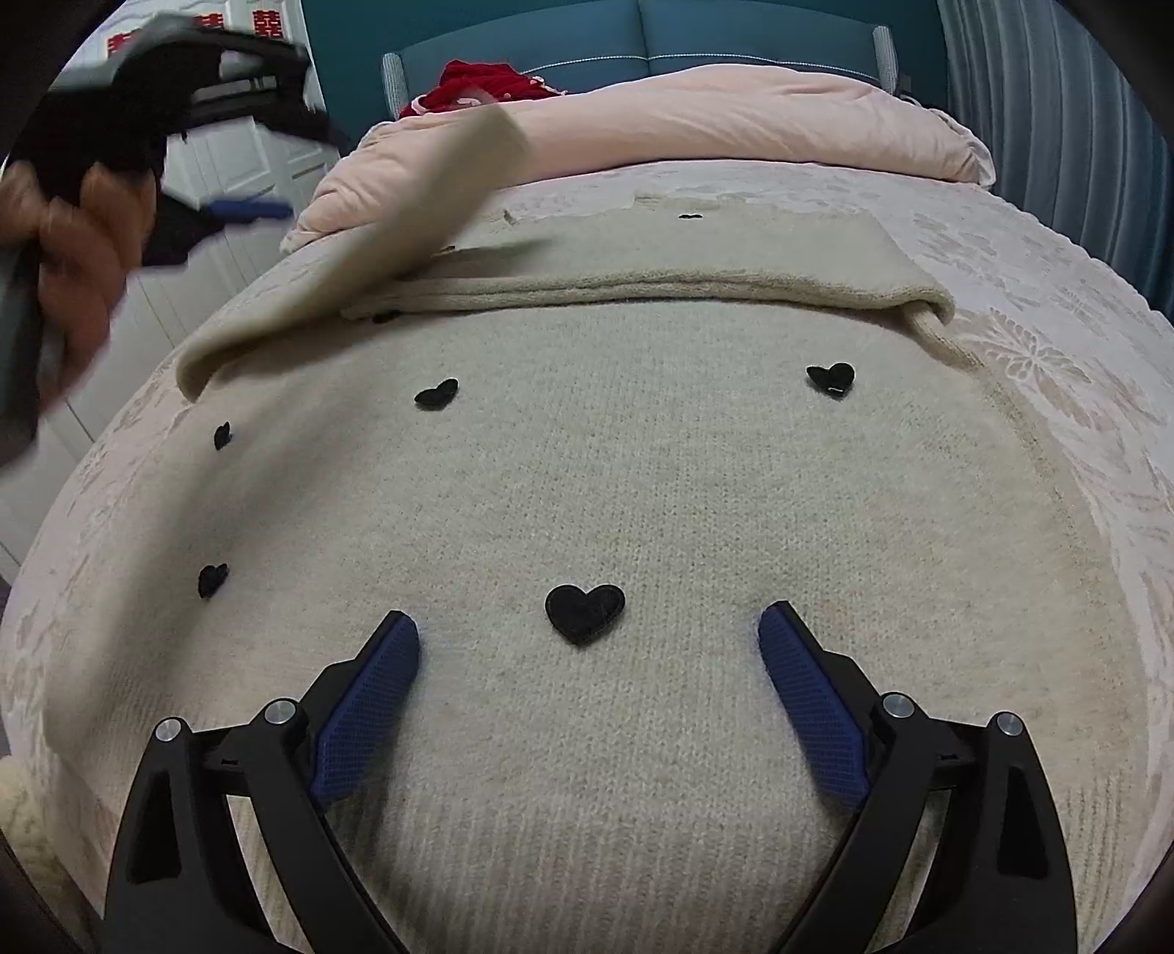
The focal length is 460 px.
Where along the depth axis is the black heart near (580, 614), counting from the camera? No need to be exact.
The camera is 11 centimeters from the black heart near (580, 614).

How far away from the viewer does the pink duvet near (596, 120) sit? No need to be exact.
About 63 centimeters.

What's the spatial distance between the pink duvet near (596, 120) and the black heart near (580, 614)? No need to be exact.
approx 89 centimeters

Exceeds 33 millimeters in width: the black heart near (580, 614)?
No.

